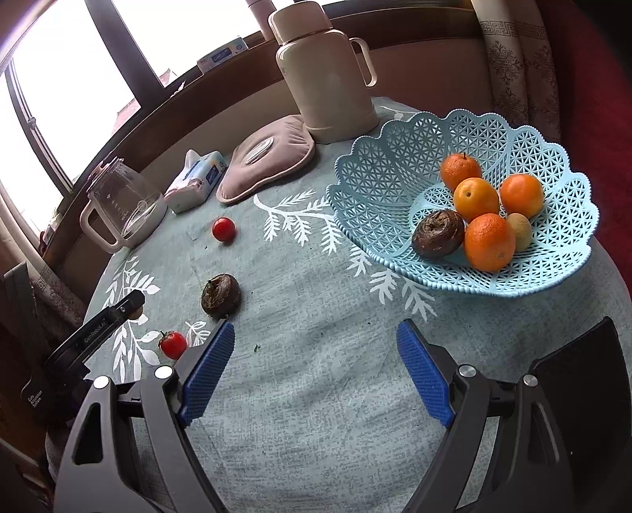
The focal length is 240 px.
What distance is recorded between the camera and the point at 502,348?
0.105 metres

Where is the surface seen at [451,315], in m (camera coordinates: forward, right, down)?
(0.137, 0.090, 0.036)

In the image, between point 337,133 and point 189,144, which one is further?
point 189,144

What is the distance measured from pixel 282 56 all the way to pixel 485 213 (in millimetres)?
343

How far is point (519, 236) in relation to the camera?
12.3 cm

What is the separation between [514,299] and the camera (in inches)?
4.66

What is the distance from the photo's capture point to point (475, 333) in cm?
12.1

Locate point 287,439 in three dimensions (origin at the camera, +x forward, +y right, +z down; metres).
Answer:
(0.121, -0.016, 0.113)

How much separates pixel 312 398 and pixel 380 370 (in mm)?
47

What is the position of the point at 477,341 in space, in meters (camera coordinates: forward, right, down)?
(0.117, 0.100, 0.050)

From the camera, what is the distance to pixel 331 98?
1.001ft

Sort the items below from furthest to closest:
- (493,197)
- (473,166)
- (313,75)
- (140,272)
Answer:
1. (140,272)
2. (313,75)
3. (473,166)
4. (493,197)

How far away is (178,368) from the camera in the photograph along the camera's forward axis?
0.247 feet

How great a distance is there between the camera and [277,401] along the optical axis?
14.4 cm

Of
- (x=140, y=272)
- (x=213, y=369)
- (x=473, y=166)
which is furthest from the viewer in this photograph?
(x=140, y=272)

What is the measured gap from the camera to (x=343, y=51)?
25.4cm

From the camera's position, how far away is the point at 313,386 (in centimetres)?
14.3

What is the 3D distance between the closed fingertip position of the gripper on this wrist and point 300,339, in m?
0.047

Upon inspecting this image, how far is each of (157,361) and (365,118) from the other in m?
0.440

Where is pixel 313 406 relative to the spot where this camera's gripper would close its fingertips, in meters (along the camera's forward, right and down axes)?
(0.005, -0.001, 0.058)

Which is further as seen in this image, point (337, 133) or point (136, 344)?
point (337, 133)

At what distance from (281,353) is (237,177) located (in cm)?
27.7

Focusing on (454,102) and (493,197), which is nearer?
(493,197)

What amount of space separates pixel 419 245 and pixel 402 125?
142 millimetres

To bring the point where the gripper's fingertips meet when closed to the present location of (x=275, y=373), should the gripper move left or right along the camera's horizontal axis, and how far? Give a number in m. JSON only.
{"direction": "left", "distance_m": 0.029}

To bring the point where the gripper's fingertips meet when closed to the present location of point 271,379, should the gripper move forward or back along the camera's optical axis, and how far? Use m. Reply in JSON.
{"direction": "forward", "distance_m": 0.029}

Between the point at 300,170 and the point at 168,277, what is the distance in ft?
0.783
